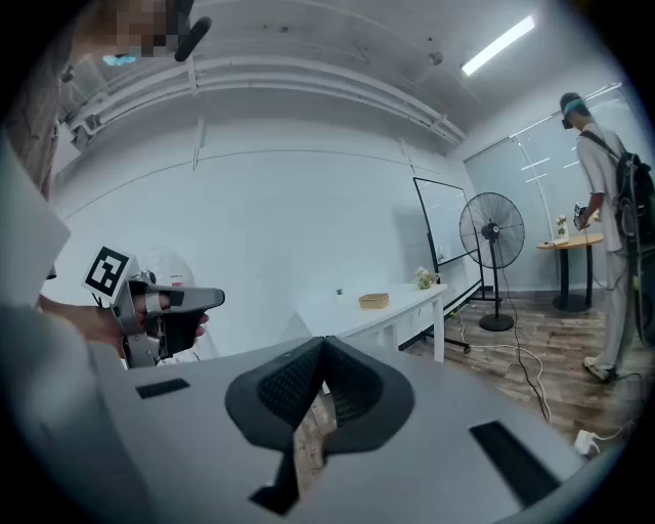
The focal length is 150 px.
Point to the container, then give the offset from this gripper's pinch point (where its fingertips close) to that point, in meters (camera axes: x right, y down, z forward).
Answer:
(375, 300), offset (0.285, 0.190, 0.720)

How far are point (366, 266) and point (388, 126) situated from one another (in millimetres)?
2384

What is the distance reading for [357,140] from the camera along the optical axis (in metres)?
1.670

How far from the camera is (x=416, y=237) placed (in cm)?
172.1

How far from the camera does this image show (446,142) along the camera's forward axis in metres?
2.323

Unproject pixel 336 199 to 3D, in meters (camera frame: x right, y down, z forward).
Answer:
(0.103, -0.554, 1.420)

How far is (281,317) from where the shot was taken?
3.742 ft

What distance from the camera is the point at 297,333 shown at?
1.160 m

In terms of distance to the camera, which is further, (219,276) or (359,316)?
(219,276)

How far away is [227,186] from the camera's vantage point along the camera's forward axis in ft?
3.675

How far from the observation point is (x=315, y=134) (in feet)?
4.845

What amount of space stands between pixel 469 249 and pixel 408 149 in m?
1.762

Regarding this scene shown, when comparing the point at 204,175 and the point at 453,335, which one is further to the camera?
the point at 453,335

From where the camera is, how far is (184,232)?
972 millimetres

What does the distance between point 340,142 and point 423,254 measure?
1.674 meters

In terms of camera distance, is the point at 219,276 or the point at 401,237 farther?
the point at 401,237

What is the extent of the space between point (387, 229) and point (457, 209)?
120.0cm

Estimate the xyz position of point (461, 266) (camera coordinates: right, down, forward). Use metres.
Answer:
(2.202, 0.155, 2.041)
